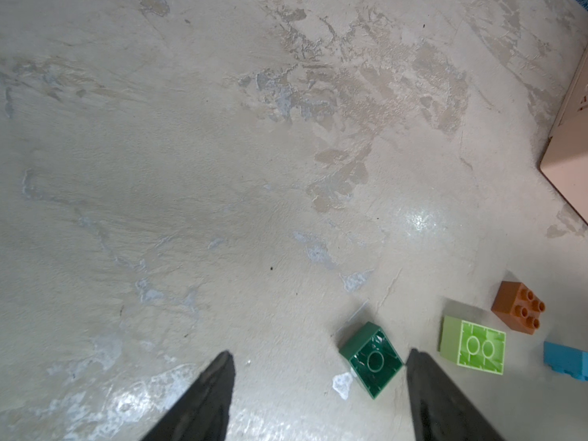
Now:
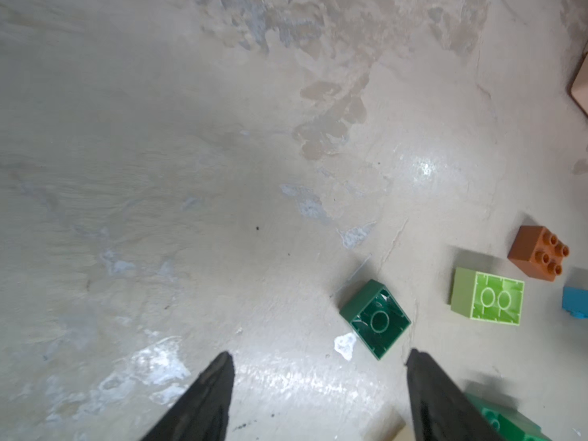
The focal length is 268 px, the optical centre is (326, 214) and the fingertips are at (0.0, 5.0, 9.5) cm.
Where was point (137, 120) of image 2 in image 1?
[181, 171]
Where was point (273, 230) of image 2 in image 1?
[284, 271]
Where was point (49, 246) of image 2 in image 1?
[94, 273]
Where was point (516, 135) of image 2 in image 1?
[495, 201]
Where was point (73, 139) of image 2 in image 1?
[129, 184]
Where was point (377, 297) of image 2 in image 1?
[373, 339]
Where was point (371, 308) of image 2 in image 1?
[367, 348]
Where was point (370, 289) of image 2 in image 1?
[367, 330]
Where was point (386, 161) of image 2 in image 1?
[384, 217]
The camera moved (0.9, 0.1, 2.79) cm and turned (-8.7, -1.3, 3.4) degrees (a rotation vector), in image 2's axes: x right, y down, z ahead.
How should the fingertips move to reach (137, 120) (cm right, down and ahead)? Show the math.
Match in image 1: (181, 171)
Lens distortion: small
With the camera's turn undone = (181, 171) rotated by (8.7, 1.3, -3.4) degrees = (180, 138)
Disparity in x = 180 - 137 = 43 px
Pixels from centre = 180 - 326 = -146 px
Depth = (focal length * move right - pixels from centre * move ahead) / disparity = (268 * 0.9 - (-146) * 2.79) / 43 = (241.2 - (-407.34)) / 43 = 648.54 / 43 = 15.1 cm
Right of the camera ~ -10.7 cm
Down from the camera ~ -5.0 cm
Offset = (right, down, depth) - fingertips = (-10.7, -5.0, 15.1) - (0.0, 5.0, 9.5) = (-10.7, -10.0, 5.6) cm
Is that point where the fingertips would close? no
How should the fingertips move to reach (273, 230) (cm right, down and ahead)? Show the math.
Match in image 1: (284, 271)
Lens distortion: small
With the camera's turn undone = (284, 271) rotated by (8.7, 1.3, -3.4) degrees = (293, 232)
Disparity in x = 293 - 273 = 20 px
Pixels from centre = 293 - 326 = -33 px
Depth = (focal length * move right - pixels from centre * move ahead) / disparity = (268 * 0.9 - (-33) * 2.79) / 20 = (241.2 - (-92.07)) / 20 = 333.27 / 20 = 16.7 cm
Right of the camera = (x - centre x) * depth / focal length = (273 - 326) * 16.7 / 268 = -3.3 cm
Down from the camera = (y - centre y) * depth / focal length = (230 - 214) * 16.7 / 268 = 1.0 cm
Offset = (right, down, depth) - fingertips = (-3.3, 1.0, 16.7) - (0.0, 5.0, 9.5) = (-3.3, -4.0, 7.2) cm
Is that point where the fingertips would close? no
